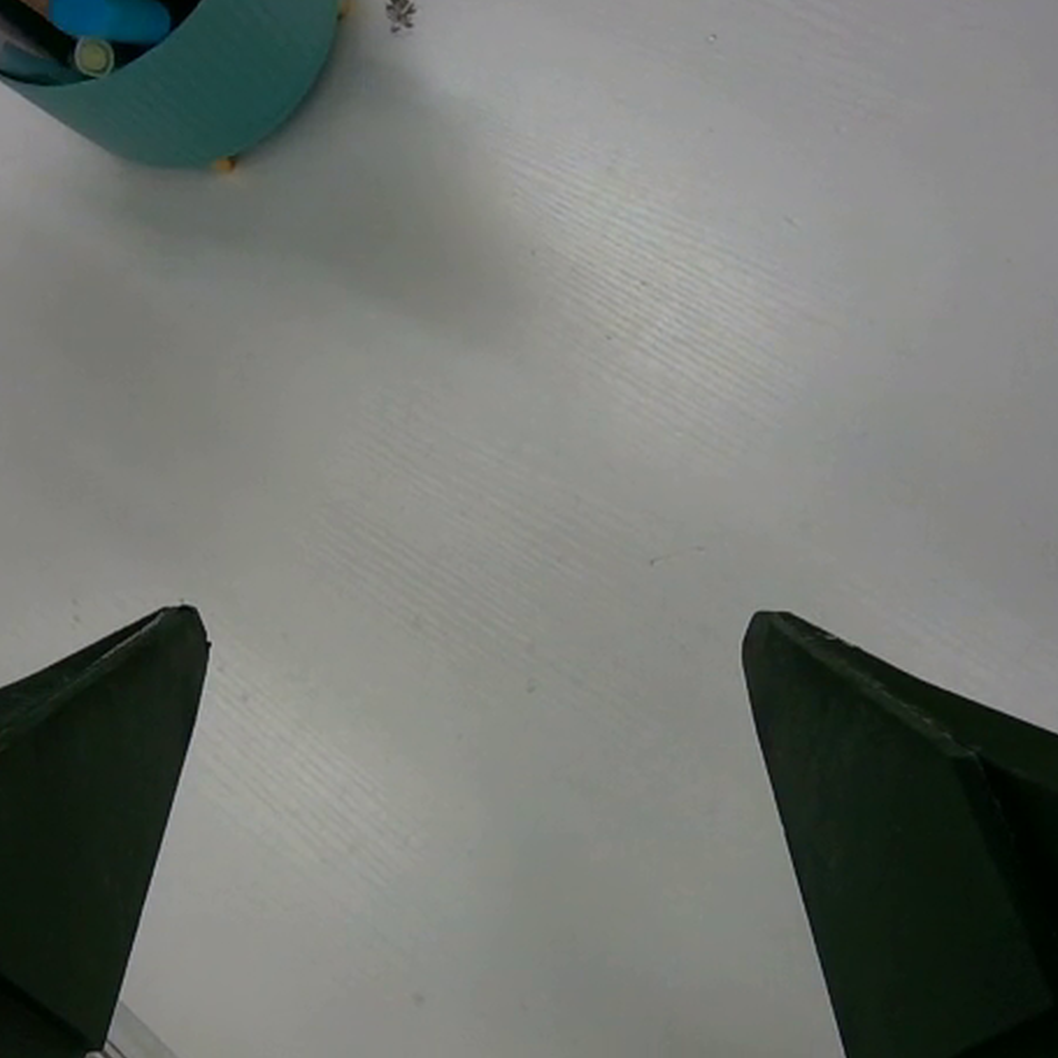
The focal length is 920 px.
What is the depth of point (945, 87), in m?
0.338
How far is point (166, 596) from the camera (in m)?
0.412
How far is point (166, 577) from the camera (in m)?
0.413
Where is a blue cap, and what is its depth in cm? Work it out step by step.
Pixel: (82, 10)
Edges: (48, 6), (170, 23)
Size in the image = √((170 - 48)² + (23 - 6)²) = 123 px
True size ≈ 4.1 cm
Distance from the camera = focal length · true size / size in the image = 920 · 4.1 / 123 = 30.7 cm
